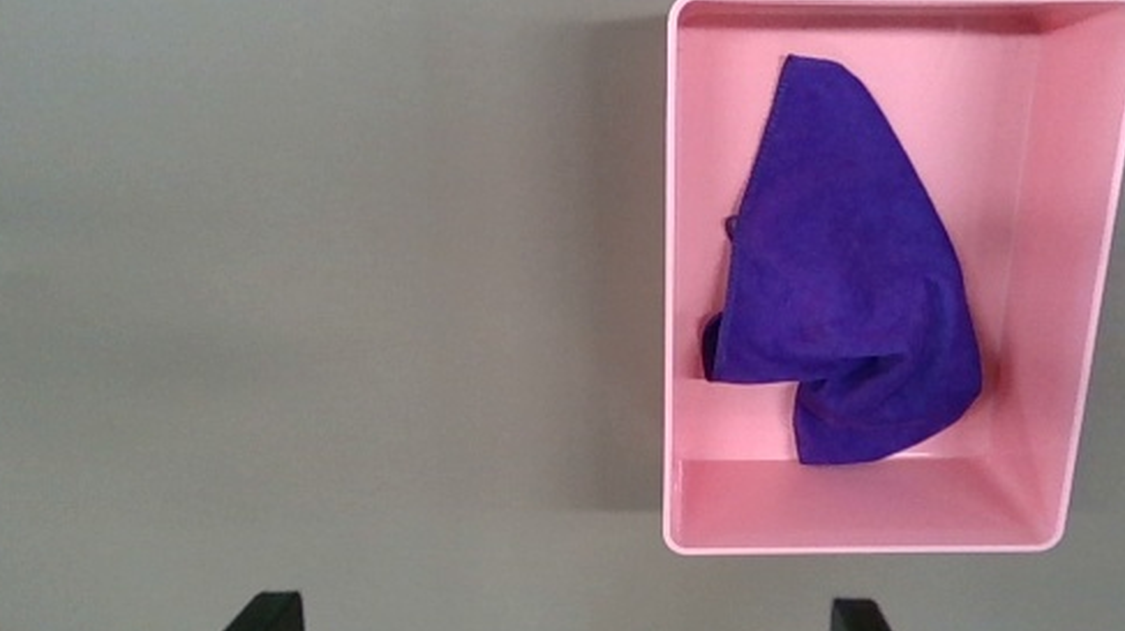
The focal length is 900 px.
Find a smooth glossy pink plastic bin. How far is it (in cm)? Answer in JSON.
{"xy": [1003, 91], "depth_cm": 54.9}
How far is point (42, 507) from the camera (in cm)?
63.7
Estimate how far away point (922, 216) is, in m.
0.539
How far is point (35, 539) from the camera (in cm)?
64.6
